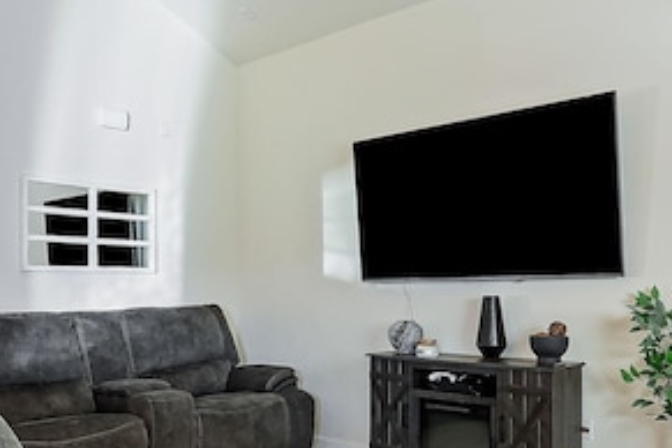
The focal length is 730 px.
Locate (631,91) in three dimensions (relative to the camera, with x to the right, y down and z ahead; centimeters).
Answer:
(148, -65, 399)

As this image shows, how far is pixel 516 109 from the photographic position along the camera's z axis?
14.2 feet

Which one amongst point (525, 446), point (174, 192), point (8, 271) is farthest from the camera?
point (174, 192)

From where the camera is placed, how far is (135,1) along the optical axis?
5350 millimetres

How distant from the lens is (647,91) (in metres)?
3.95

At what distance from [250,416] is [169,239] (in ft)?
5.28

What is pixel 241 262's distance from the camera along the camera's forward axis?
5887 mm

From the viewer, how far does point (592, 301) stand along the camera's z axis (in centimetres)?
403

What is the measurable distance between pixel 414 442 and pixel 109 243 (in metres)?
2.52

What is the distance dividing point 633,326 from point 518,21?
1827mm

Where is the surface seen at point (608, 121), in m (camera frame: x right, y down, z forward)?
(1.33, -0.49, 3.86)

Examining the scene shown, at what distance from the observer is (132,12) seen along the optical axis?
533 centimetres

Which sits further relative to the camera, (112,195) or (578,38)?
(112,195)

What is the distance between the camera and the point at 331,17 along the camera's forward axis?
16.9ft

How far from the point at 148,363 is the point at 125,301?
0.56 meters

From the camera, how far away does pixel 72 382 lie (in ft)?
14.0

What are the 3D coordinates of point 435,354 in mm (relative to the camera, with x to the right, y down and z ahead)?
(571, 781, 4339)

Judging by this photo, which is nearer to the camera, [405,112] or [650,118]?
[650,118]

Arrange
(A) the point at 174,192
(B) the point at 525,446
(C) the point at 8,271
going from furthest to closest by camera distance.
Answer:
(A) the point at 174,192 > (C) the point at 8,271 > (B) the point at 525,446

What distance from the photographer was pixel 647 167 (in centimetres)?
391

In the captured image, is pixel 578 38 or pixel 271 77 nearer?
pixel 578 38

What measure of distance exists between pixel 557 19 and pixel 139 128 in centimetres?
287

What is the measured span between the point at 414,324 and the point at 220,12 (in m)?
2.68
